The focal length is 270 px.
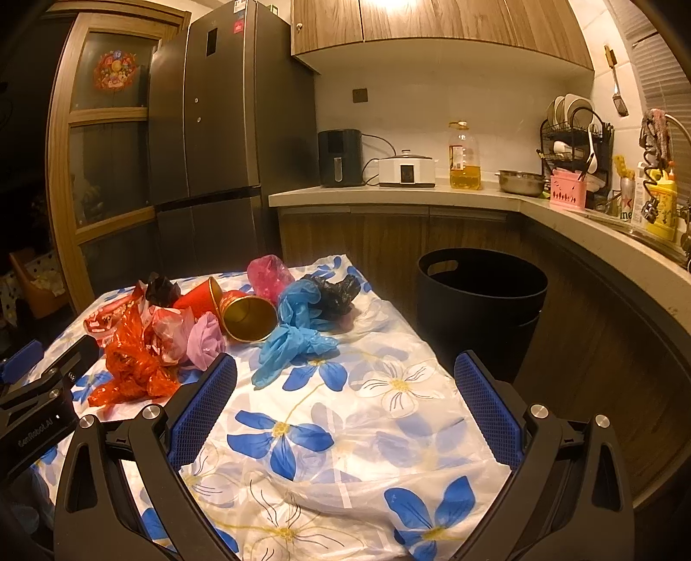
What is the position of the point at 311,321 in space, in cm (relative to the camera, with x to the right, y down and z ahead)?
(-4.5, 5.4, 36.3)

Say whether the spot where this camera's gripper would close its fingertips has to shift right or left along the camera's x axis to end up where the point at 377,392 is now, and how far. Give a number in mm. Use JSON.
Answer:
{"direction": "right", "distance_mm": 35}

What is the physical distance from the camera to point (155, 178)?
1.066 metres

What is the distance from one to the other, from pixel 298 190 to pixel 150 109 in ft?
3.275

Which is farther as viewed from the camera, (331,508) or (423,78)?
(423,78)

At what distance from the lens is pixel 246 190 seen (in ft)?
3.079

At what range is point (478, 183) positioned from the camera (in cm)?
108.4

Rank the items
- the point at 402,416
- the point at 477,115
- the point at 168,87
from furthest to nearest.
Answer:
the point at 477,115
the point at 168,87
the point at 402,416

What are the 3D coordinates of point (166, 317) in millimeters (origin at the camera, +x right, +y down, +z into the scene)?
(-210, 42, 265)

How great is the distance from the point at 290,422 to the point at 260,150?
3.329 feet

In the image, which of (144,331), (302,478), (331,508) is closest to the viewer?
(331,508)

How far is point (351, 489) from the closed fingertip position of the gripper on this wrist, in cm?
12.8

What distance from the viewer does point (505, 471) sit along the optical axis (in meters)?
0.160

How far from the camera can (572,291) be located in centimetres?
43.7

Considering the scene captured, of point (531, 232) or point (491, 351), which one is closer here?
point (491, 351)

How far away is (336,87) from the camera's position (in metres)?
1.267

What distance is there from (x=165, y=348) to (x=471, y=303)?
1.226ft

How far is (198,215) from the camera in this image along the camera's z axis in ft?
3.430

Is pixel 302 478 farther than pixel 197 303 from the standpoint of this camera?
No

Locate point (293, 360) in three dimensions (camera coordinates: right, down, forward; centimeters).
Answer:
(-6.3, 9.7, 31.8)

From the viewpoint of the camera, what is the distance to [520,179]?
97.7 centimetres

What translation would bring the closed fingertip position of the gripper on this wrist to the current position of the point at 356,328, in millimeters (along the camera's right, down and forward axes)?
(18, 30, 254)

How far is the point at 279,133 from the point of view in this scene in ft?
3.444

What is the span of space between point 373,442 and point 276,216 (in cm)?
104.2

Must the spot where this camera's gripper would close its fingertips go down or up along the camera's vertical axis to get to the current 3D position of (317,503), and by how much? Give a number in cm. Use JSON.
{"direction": "down", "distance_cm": 13.2}

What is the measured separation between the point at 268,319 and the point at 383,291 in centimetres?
76.6

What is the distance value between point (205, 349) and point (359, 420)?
19.3 centimetres
